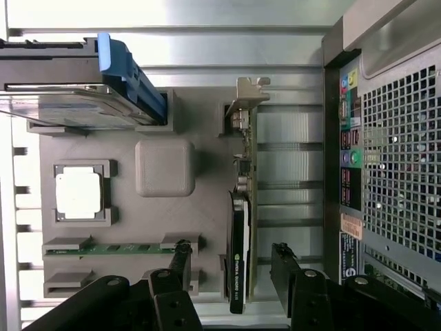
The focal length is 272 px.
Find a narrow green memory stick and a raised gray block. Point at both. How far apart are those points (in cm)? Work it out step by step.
Narrow green memory stick: at (114, 249), depth ≈ 25.8 cm
Raised gray block: at (164, 168), depth ≈ 13.4 cm
Difference across the image ≈ 10.7 cm
Depth difference = 25.8 − 13.4 = 12.4 cm
Distance = √(difference across the image² + depth difference²) = √(10.7² + 12.4²) = 16.4 cm
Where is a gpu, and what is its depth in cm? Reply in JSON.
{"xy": [239, 269], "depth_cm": 20.3}
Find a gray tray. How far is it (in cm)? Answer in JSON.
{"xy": [206, 192], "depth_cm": 27.5}
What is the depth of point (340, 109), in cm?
25.7
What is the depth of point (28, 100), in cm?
14.2
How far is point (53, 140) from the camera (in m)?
0.268
